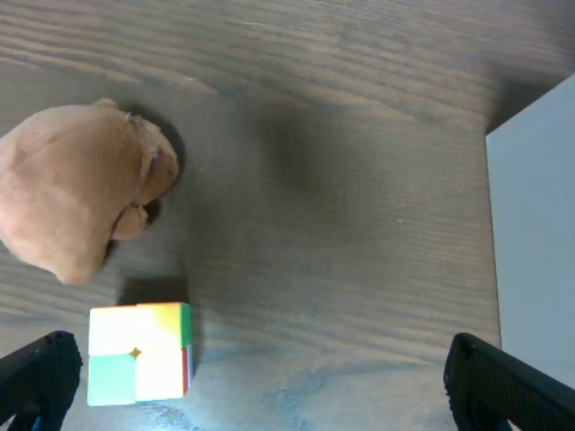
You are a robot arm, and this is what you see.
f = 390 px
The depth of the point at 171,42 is 30.3 cm.
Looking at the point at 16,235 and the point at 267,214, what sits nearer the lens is the point at 16,235.
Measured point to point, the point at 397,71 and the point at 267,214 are 16.3 cm apart.
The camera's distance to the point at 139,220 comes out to 23.3 cm.
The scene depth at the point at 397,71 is 32.5 cm.
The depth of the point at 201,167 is 28.2 cm.
